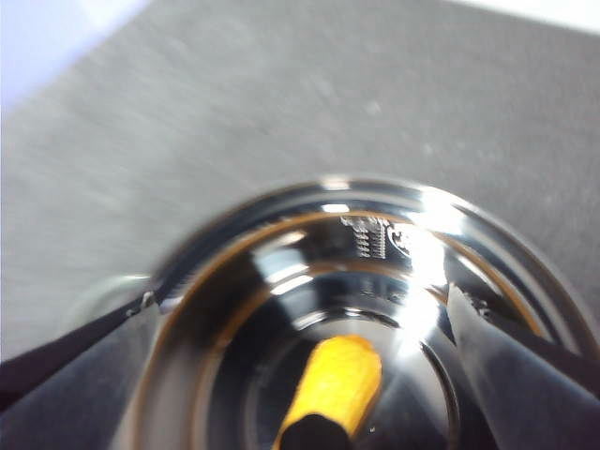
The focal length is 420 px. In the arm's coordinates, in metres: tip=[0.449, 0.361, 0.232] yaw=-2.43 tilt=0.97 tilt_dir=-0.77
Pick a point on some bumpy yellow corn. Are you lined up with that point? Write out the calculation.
Bumpy yellow corn: at (338, 386)
Going straight down, the gripper lands at: (334, 392)
Gap right in the picture ≈ 0.003 m
Gap up in the picture ≈ 0.003 m
Picture right, in the arm's axes = (cos(yaw), sin(yaw)) = (cos(-2.43), sin(-2.43)) = (-0.757, -0.653)
Picture up, in the arm's axes = (-sin(yaw), cos(yaw)) = (0.653, -0.757)
Move = gap right × picture right + gap up × picture up = 0.003 × (-0.757, -0.653) + 0.003 × (0.653, -0.757) = (0.000, -0.004) m
Target = tip + move = (0.449, 0.361) + (0.000, -0.004) = (0.449, 0.357) m
Length of the move = √(0.000² + (-0.004)²) = 0.004 m
Lined up (within 0.02 m)? 0.004 < 0.02, so yes
